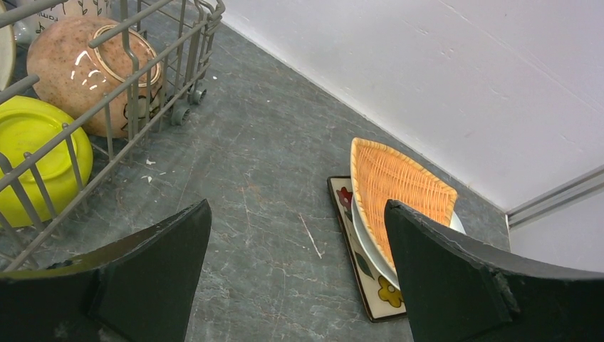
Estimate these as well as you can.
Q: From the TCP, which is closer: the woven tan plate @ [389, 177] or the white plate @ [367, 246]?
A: white plate
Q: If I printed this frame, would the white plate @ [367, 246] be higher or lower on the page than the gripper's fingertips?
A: lower
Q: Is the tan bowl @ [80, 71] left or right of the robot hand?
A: left
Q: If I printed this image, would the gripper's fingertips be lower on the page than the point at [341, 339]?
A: no
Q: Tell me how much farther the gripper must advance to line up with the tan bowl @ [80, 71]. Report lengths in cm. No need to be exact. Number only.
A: 17
